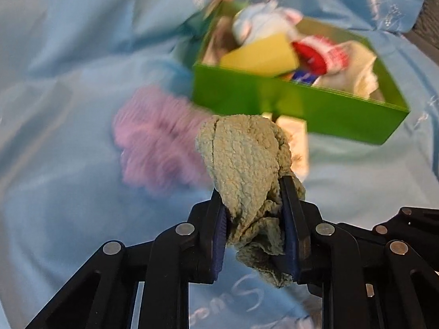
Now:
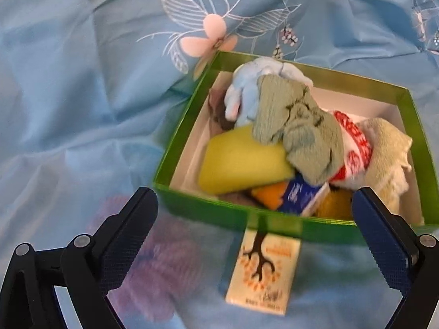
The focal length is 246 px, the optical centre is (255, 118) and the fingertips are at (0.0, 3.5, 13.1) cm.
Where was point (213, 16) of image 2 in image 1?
out of view
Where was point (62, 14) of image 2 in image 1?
out of view
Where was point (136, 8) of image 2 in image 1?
out of view
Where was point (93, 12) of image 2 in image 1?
out of view
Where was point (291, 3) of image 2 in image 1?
out of view
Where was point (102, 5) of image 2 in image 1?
out of view
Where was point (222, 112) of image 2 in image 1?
[229, 39]
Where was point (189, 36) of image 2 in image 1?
out of view
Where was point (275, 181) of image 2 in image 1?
[283, 71]
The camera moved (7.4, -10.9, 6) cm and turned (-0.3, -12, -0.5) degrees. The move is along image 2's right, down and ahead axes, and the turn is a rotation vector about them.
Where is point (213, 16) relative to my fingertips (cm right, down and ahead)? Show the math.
Match in image 1: out of view, so can't triangulate
Depth by eye ≈ 26.0 cm
Right of the camera ≈ -4.8 cm
Down from the camera ≈ -11.6 cm
From the fingertips = (right, down, depth) − fingertips = (-4.8, -11.6, 26.0) − (0.0, 3.5, 13.1) = (-4.8, -15.1, 12.9) cm
Between the fingers? no
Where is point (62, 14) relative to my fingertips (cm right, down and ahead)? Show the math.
Match in image 1: out of view, so can't triangulate
Depth by eye ≈ 18.2 cm
Right of the camera ≈ -20.4 cm
Down from the camera ≈ -11.1 cm
From the fingertips = (right, down, depth) − fingertips = (-20.4, -11.1, 18.2) − (0.0, 3.5, 13.1) = (-20.4, -14.6, 5.1) cm
Between the fingers? no
